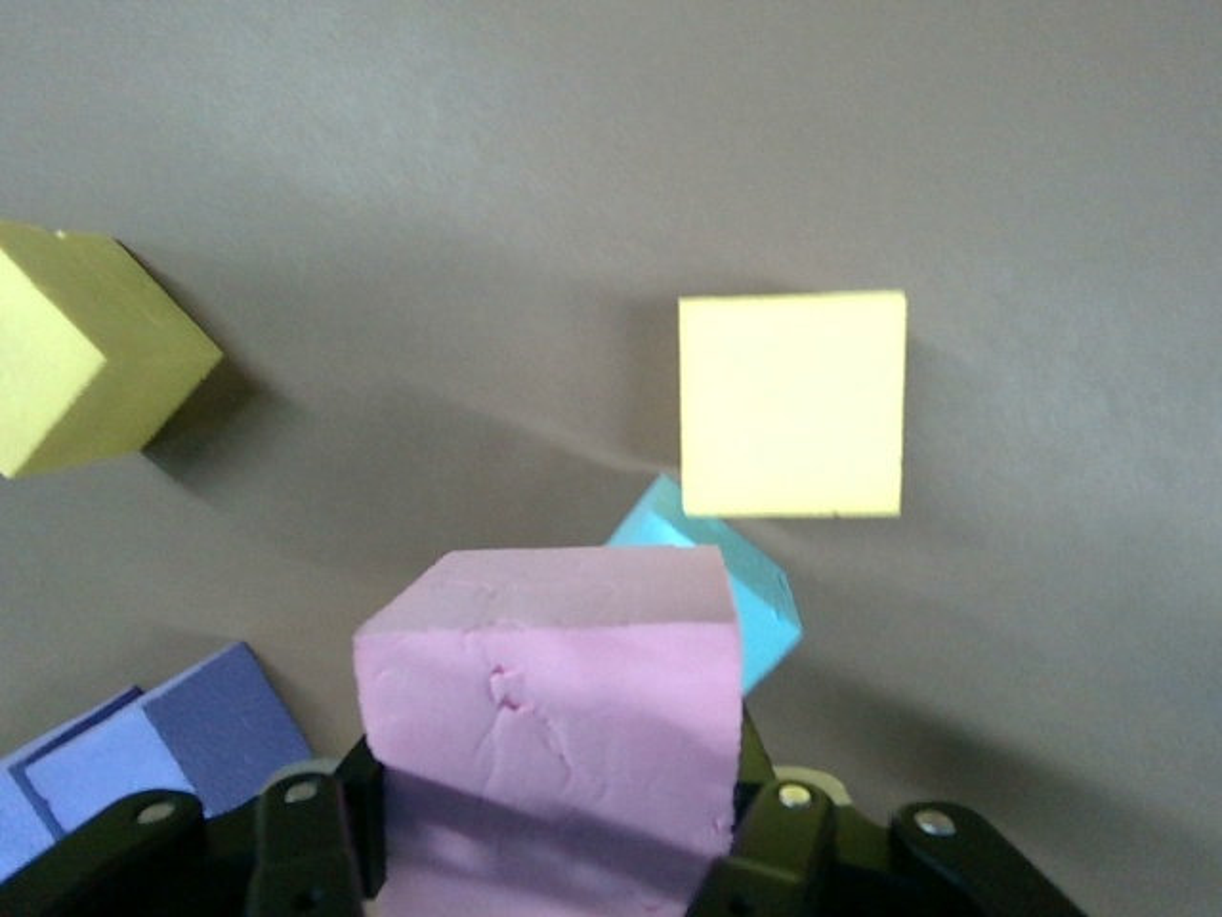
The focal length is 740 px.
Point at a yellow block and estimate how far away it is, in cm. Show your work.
Position in the image: (791, 402)
Edge pixels: (680, 405), (904, 405)
Size in pixels = 904 − 680 = 224 px
Physical size ≈ 6.0 cm
Depth = focal length × physical size ÷ size in pixels = 740 × 6.0 ÷ 224 = 19.8 cm
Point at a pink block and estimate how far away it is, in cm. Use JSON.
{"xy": [547, 709], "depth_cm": 11.3}
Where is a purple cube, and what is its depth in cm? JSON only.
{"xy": [153, 755], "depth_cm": 25.8}
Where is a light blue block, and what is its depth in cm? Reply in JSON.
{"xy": [757, 593], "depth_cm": 22.3}
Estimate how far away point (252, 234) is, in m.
0.28
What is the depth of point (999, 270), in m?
0.25
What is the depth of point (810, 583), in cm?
27.5
